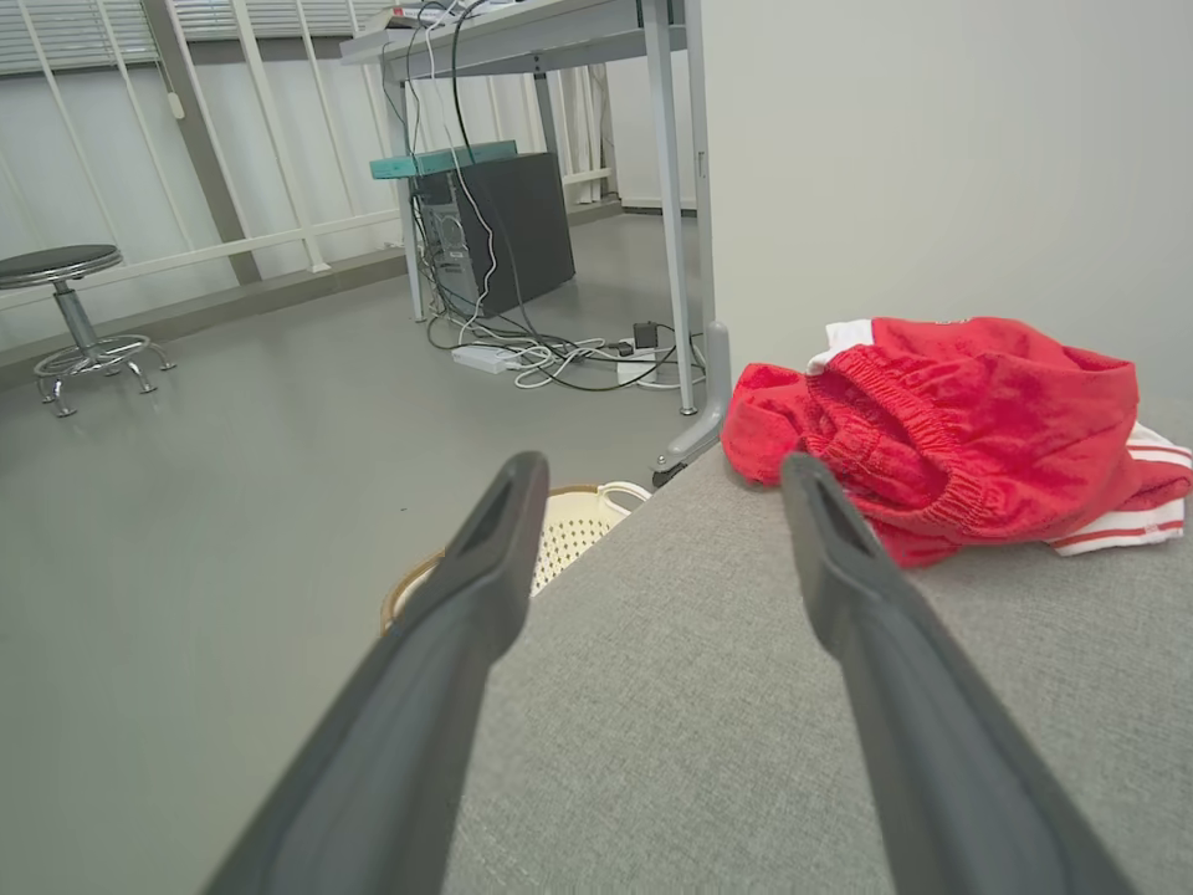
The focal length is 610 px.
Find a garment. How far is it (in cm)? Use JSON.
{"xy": [962, 418], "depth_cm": 28.8}
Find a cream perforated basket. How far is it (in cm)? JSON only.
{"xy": [580, 507], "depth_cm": 80.1}
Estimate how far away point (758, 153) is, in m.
0.853
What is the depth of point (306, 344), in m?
2.008
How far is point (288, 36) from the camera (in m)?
2.147
